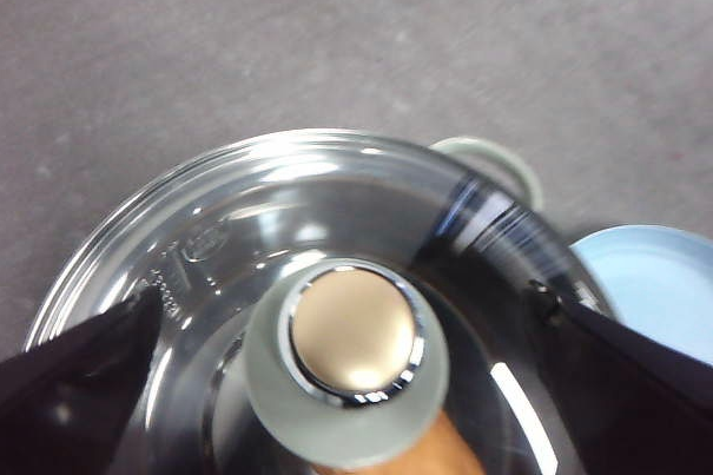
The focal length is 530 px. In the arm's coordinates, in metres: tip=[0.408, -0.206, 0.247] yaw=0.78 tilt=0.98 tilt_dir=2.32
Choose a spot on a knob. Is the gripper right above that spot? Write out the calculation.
Knob: at (354, 362)
Where the gripper would land: (338, 355)
Error right in the picture ≈ 0.005 m
Error up in the picture ≈ -0.002 m
Picture right, in the arm's axes = (cos(yaw), sin(yaw)) = (cos(0.78), sin(0.78)) = (0.711, 0.703)
Picture up, in the arm's axes = (-sin(yaw), cos(yaw)) = (-0.703, 0.711)
Move = error right · picture right + error up · picture up = 0.005 · (0.711, 0.703) + (-0.002) · (-0.703, 0.711) = (0.005, 0.002) m
Target = tip + move = (0.408, -0.206) + (0.005, 0.002) = (0.413, -0.204) m
Distance to move = √(0.005² + 0.002²) = 0.005 m
Lined up (within 0.02 m)? 0.005 < 0.02, so yes
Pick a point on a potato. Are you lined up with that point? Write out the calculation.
Potato: at (430, 457)
Where the gripper would land: (338, 355)
Error right in the picture ≈ 0.045 m
Error up in the picture ≈ -0.012 m
Picture right, in the arm's axes = (cos(yaw), sin(yaw)) = (cos(0.78), sin(0.78)) = (0.711, 0.703)
Picture up, in the arm's axes = (-sin(yaw), cos(yaw)) = (-0.703, 0.711)
Move = error right · picture right + error up · picture up = 0.045 · (0.711, 0.703) + (-0.012) · (-0.703, 0.711) = (0.040, 0.023) m
Target = tip + move = (0.408, -0.206) + (0.040, 0.023) = (0.448, -0.183) m
Distance to move = √(0.040² + 0.023²) = 0.046 m
Lined up (within 0.02 m)? 0.046 ≥ 0.02, so no
